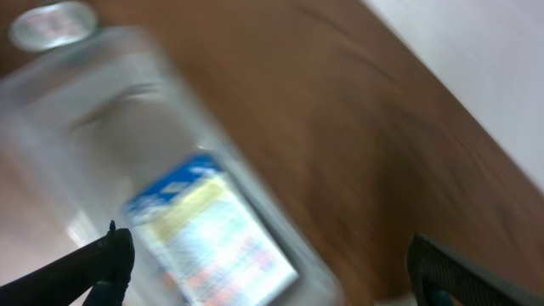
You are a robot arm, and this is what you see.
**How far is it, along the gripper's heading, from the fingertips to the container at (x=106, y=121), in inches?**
9.4 inches

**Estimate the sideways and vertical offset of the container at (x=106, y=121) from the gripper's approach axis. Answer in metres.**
0.195 metres to the left; 0.032 metres down

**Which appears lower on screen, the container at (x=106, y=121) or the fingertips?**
the fingertips

